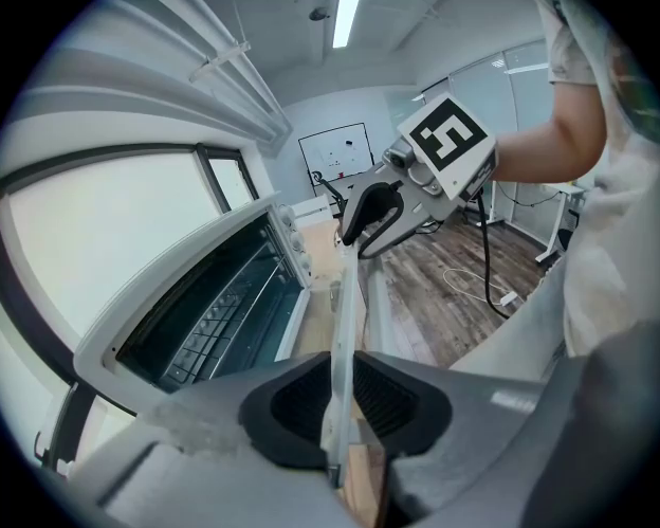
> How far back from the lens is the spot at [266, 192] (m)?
2.139 m
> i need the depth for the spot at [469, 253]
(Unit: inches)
51.9 in
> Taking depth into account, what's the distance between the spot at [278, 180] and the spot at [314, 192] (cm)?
65.9 cm
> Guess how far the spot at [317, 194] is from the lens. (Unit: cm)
277.6 cm
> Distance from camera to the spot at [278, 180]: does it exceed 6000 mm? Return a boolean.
false
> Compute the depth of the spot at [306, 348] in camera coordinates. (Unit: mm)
302 mm
